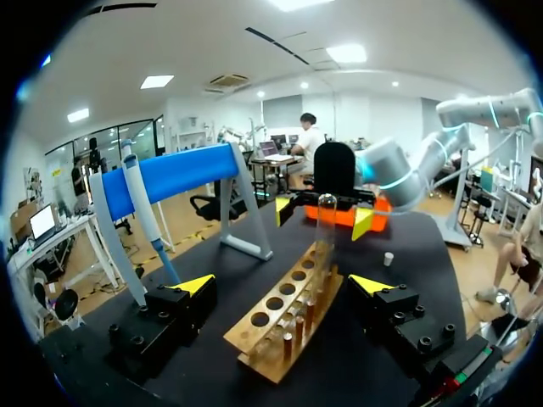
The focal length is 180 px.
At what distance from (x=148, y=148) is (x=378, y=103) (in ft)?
22.470

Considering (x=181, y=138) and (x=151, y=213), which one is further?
(x=181, y=138)

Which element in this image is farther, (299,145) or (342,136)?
(342,136)

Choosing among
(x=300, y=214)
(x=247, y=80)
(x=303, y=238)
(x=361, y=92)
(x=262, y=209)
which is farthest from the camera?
(x=361, y=92)

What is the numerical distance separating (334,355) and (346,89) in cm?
555.5

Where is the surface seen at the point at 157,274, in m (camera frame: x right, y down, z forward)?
(-0.306, 0.155, 0.353)

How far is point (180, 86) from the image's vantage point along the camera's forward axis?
289.5cm

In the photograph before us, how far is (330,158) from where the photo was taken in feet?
0.874

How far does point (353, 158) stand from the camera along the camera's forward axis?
0.833 feet

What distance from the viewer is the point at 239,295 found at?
1.040 feet

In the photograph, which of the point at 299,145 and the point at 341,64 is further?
the point at 341,64

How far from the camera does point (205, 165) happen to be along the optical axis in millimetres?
298

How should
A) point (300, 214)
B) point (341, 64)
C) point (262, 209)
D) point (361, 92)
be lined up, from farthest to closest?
point (361, 92), point (341, 64), point (262, 209), point (300, 214)

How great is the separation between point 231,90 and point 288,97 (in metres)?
1.942

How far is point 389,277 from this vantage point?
0.324 metres

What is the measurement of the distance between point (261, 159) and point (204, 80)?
278.1cm

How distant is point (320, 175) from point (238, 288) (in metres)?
0.265

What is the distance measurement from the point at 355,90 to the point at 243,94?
3.244 metres

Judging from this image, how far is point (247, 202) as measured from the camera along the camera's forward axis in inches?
15.09

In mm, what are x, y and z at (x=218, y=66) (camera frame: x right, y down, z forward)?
(-1168, -2747, 2419)

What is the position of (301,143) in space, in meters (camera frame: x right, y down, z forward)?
(0.284, -0.919, 2.291)

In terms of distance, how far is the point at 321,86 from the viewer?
387.8 centimetres

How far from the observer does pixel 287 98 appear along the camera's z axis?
5063 millimetres
